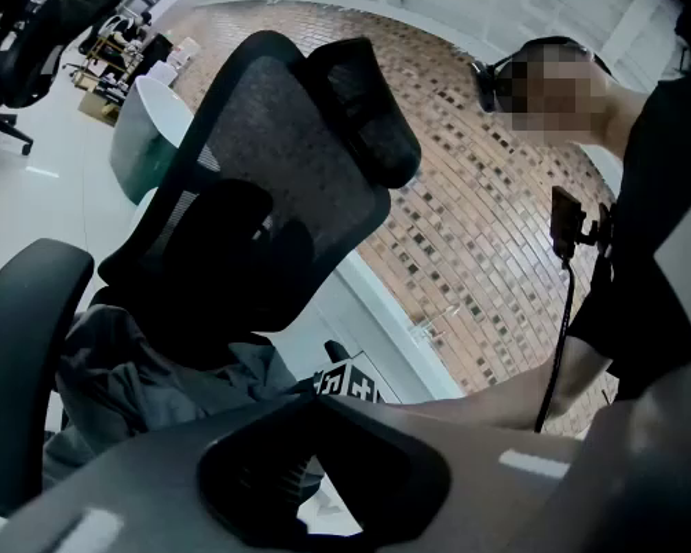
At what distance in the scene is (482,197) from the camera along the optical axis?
997 mm

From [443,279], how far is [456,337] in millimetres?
302

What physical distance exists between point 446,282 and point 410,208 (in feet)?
1.383

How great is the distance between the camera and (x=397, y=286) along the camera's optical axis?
1067mm

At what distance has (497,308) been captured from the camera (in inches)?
37.76

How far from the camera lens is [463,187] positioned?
1020 mm

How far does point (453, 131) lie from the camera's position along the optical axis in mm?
1037

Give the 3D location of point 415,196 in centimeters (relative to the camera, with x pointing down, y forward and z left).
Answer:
(-42.7, 107.0, -37.2)

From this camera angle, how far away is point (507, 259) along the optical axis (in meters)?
0.961

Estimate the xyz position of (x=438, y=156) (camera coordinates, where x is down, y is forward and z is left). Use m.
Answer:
(-0.665, 1.051, -0.523)

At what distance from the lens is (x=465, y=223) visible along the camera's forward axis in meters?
1.011

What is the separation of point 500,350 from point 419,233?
0.746 metres

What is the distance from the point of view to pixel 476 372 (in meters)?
0.959

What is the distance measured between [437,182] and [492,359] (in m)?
0.970
